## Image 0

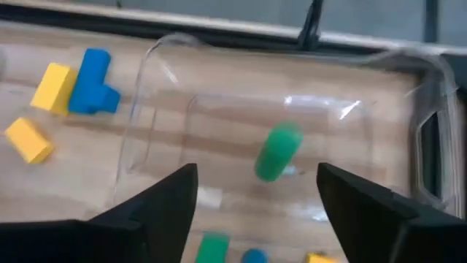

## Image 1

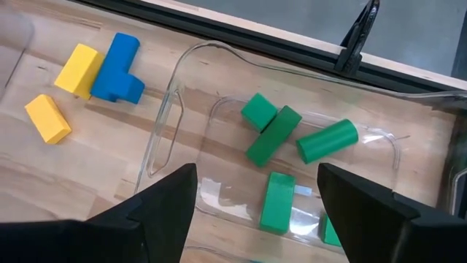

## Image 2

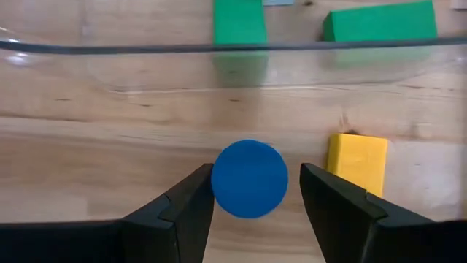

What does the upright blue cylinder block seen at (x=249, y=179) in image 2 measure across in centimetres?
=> 3.0cm
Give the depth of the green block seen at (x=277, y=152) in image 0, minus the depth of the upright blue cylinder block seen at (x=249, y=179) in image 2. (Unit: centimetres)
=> 17.6cm
